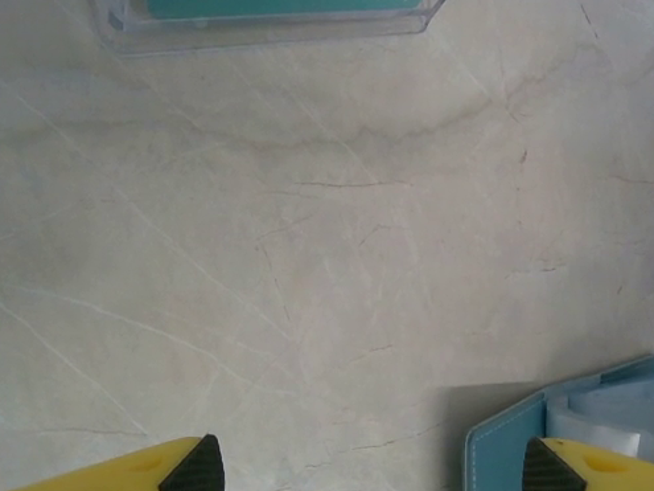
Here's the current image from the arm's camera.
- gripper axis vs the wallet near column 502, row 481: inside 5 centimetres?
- No.
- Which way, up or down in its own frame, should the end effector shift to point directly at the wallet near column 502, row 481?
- Down.
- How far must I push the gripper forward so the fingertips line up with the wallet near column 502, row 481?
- Approximately 7.6 centimetres.
